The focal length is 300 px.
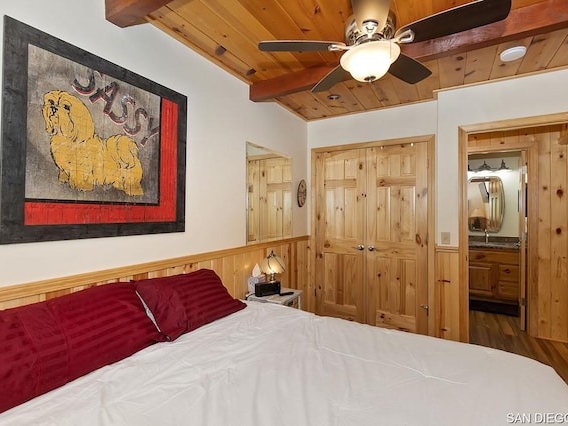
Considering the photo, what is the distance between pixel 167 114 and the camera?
2.01m

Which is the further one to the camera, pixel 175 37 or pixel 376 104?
pixel 376 104

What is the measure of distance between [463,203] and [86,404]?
312 centimetres

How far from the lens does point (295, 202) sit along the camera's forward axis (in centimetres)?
358

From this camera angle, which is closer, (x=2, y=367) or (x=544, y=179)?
(x=2, y=367)

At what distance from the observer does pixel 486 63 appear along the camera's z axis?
2411mm

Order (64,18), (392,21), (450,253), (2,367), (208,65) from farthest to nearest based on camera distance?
1. (450,253)
2. (208,65)
3. (392,21)
4. (64,18)
5. (2,367)

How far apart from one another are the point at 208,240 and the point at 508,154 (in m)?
4.65

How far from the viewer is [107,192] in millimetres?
1683

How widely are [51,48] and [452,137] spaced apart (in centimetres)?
316

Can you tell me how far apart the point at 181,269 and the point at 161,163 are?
749 mm

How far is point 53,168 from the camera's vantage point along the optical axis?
4.79 ft

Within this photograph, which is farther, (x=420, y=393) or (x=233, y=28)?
(x=233, y=28)

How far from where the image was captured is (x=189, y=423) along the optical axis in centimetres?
94

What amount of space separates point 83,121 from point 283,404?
164 cm

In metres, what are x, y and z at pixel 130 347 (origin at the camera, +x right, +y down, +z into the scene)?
(-0.71, 0.62, 1.38)

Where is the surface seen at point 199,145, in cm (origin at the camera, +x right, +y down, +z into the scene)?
(-65, -52, 228)

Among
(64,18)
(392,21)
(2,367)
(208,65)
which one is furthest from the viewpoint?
(208,65)

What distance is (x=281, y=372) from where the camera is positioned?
1.23 metres

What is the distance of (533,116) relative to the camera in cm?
257

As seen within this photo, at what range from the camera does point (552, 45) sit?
2123 mm

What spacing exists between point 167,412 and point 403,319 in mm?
2880

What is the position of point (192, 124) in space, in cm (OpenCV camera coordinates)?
(-68, -66, 222)
